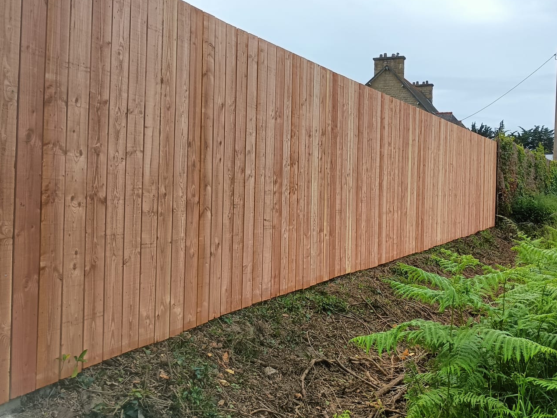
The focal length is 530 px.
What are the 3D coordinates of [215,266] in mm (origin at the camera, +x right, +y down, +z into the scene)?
(-402, 367, 3425)

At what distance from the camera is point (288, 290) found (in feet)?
13.9

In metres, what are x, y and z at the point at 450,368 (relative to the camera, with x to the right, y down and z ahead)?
(0.81, 0.74, 2.46)

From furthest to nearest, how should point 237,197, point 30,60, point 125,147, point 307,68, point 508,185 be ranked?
point 508,185 > point 307,68 > point 237,197 > point 125,147 > point 30,60

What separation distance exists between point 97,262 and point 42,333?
1.34ft

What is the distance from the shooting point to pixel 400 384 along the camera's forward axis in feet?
11.9

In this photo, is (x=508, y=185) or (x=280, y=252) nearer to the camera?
(x=280, y=252)

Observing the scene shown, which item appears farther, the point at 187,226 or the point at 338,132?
the point at 338,132

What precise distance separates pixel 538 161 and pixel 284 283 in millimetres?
11060

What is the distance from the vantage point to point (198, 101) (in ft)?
10.6

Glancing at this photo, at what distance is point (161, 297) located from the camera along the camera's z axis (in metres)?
3.02

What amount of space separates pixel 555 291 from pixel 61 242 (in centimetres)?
245

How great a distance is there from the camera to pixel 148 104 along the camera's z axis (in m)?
2.89

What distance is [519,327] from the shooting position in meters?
2.66

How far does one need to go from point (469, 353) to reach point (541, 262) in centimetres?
145

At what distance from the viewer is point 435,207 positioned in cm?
732

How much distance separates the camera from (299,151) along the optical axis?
4297mm

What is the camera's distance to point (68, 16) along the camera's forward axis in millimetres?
2473

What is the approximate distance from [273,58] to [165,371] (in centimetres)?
236

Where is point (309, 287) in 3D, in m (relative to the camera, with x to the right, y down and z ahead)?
(0.27, 0.68, 4.58)

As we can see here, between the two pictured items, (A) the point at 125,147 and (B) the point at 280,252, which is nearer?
(A) the point at 125,147

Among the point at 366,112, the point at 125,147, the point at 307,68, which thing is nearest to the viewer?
the point at 125,147

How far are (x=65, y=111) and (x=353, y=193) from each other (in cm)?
320
